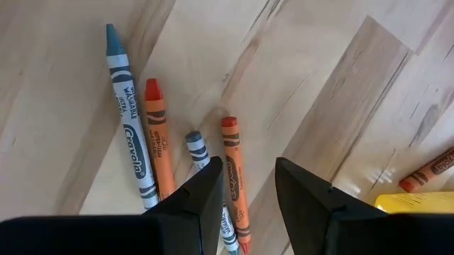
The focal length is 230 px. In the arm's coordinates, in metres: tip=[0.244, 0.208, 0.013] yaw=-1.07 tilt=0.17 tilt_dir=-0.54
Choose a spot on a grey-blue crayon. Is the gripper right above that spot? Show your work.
Grey-blue crayon: at (122, 77)
Spot straight below the gripper: (244, 150)
Gap right in the image ≈ -0.058 m
Gap up in the image ≈ 0.041 m
Image right, in the arm's axes = (cos(yaw), sin(yaw)) = (cos(-1.07), sin(-1.07)) = (0.480, -0.877)
Image up, in the arm's axes = (-sin(yaw), cos(yaw)) = (0.877, 0.480)
Move = gap right · image right + gap up · image up = -0.058 · (0.480, -0.877) + 0.041 · (0.877, 0.480) = (0.008, 0.071) m
New position = tip + move = (0.244, 0.208) + (0.008, 0.071) = (0.252, 0.279) m
Length of the move = √(0.008² + 0.071²) = 0.071 m
Lined up (within 0.02 m)? 0.071 ≥ 0.02, so no
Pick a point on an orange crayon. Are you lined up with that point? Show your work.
Orange crayon: at (154, 105)
Spot straight below the gripper: (244, 150)
Gap right in the image ≈ -0.046 m
Gap up in the image ≈ 0.029 m
Image right, in the arm's axes = (cos(yaw), sin(yaw)) = (cos(-1.07), sin(-1.07)) = (0.480, -0.877)
Image up, in the arm's axes = (-sin(yaw), cos(yaw)) = (0.877, 0.480)
Move = gap right · image right + gap up · image up = -0.046 · (0.480, -0.877) + 0.029 · (0.877, 0.480) = (0.003, 0.054) m
New position = tip + move = (0.244, 0.208) + (0.003, 0.054) = (0.247, 0.262) m
Length of the move = √(0.003² + 0.054²) = 0.054 m
Lined up (within 0.02 m)? 0.054 ≥ 0.02, so no
